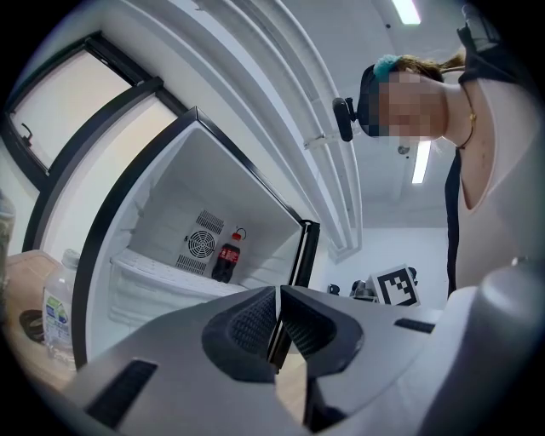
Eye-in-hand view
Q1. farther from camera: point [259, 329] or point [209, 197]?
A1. point [209, 197]

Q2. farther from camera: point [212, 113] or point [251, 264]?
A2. point [212, 113]

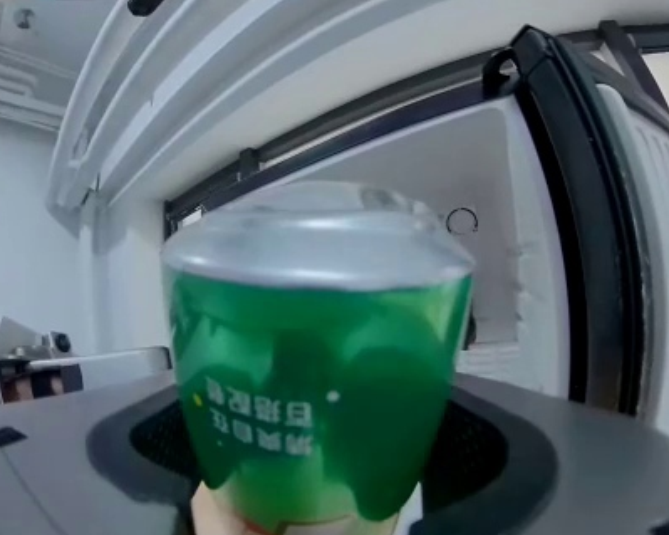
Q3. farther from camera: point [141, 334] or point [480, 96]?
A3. point [141, 334]

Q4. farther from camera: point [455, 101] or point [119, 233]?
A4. point [119, 233]

